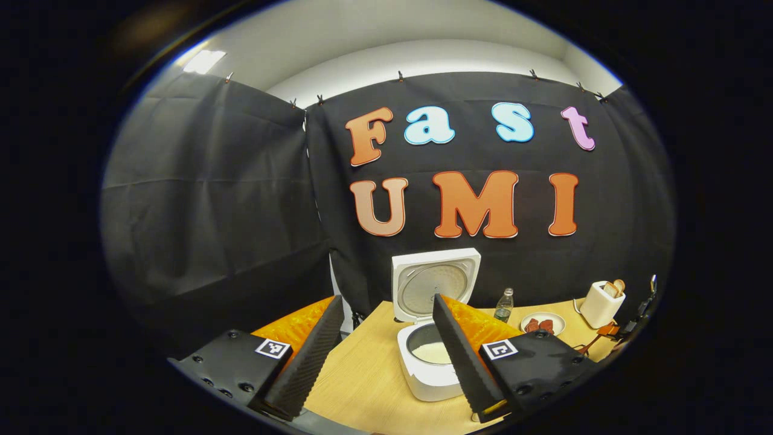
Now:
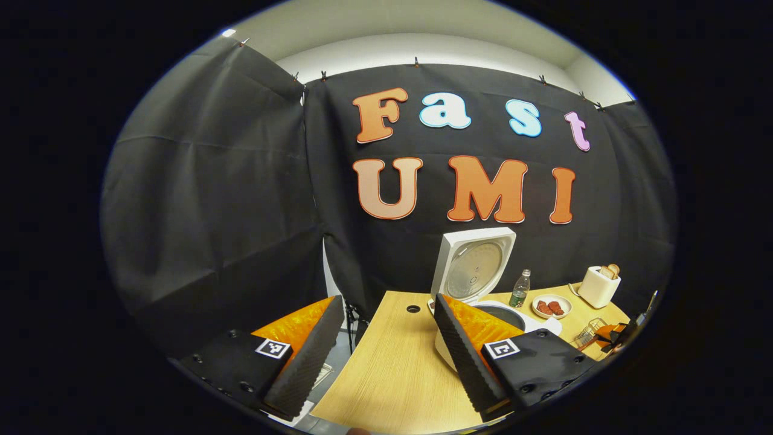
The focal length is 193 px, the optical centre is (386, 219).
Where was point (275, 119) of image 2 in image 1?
[277, 150]
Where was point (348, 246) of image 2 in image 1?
[352, 259]
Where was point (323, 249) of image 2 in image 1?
[330, 262]
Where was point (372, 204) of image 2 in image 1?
[368, 222]
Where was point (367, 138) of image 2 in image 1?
[359, 161]
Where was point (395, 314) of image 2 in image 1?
[382, 323]
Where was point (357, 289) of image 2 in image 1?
[363, 297]
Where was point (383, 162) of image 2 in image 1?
[374, 183]
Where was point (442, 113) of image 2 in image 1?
[425, 129]
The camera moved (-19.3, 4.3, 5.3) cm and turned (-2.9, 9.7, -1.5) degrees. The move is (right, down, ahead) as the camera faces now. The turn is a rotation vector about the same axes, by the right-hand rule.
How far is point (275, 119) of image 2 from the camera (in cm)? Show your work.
Same point in image 1: (277, 150)
Lens distortion: too large to triangulate
Depth ≈ 66.0 cm
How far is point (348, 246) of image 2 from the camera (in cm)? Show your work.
Same point in image 1: (352, 259)
Lens distortion: small
With the camera's turn undone = (352, 259) rotated by (2.9, -9.7, 1.5) degrees = (316, 249)
Parallax in x = 316 - 348 = -32 px
Pixels from centre = 316 - 386 = -70 px
Depth = (focal length * move right - pixels from centre * move ahead) / parallax = (193 * (-19.3) - (-70) * 5.3) / (-32) = (-3724.9 - (-371)) / (-32) = -3353.9 / (-32) = 104.8 cm
